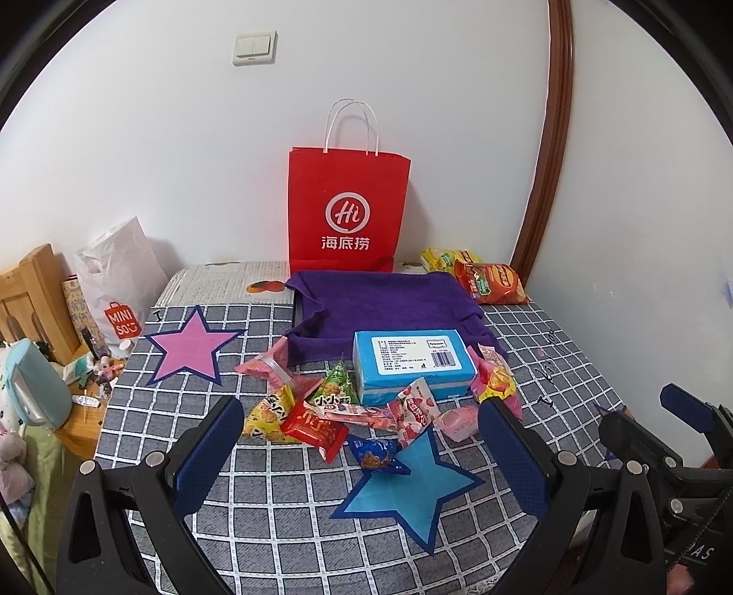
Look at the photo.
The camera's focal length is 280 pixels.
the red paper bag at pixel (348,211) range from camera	510 mm
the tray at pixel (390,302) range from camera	549 mm
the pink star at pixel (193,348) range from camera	394 mm
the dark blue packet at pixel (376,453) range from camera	287 mm
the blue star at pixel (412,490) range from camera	263 mm
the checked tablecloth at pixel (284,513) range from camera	226 mm
